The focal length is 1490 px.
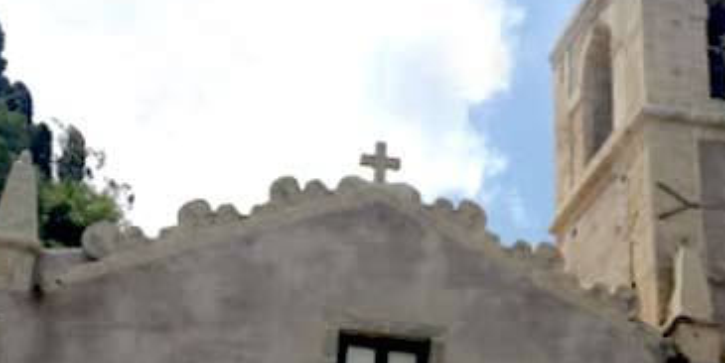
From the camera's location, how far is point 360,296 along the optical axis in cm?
1521

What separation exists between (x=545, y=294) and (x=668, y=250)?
8.11ft

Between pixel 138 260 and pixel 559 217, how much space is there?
28.3 ft

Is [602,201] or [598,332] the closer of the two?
[598,332]

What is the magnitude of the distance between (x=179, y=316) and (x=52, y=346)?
1.27 m

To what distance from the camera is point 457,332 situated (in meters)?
15.3

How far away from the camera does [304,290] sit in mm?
15077

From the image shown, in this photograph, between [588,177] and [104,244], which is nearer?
[104,244]

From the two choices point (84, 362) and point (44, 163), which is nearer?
point (84, 362)

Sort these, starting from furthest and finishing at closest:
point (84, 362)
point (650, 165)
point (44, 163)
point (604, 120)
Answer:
point (44, 163) > point (604, 120) > point (650, 165) > point (84, 362)

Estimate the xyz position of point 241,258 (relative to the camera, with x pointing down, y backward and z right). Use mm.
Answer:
(786, -15059, -1229)

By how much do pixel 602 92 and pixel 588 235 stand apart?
8.01 feet

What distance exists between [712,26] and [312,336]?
861 centimetres

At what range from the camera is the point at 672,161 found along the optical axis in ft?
59.6

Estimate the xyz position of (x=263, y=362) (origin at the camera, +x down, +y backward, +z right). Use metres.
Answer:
(1.79, -14.67, -0.98)

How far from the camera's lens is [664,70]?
1885 centimetres

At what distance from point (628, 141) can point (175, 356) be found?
7.23 m

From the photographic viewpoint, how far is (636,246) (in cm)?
1819

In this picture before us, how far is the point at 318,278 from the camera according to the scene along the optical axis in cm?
1518

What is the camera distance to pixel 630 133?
1888 cm

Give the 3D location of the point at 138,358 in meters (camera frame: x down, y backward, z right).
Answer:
(1.71, -14.35, -2.18)

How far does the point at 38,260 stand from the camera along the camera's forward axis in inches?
570

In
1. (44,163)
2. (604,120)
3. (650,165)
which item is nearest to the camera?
(650,165)
